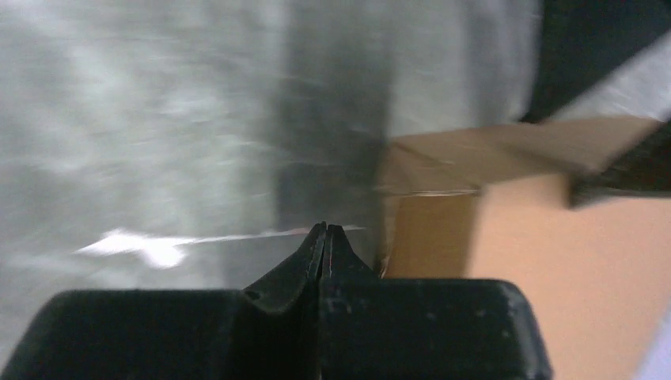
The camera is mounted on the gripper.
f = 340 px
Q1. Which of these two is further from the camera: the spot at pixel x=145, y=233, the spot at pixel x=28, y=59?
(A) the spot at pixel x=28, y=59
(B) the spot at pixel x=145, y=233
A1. B

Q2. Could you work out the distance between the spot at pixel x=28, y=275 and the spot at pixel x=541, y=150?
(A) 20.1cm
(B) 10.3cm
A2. A

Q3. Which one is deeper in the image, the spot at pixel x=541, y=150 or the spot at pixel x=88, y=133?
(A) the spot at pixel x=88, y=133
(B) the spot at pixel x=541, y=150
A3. B

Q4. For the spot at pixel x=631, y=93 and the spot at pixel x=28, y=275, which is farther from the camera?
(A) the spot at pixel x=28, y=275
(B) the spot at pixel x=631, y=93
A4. B

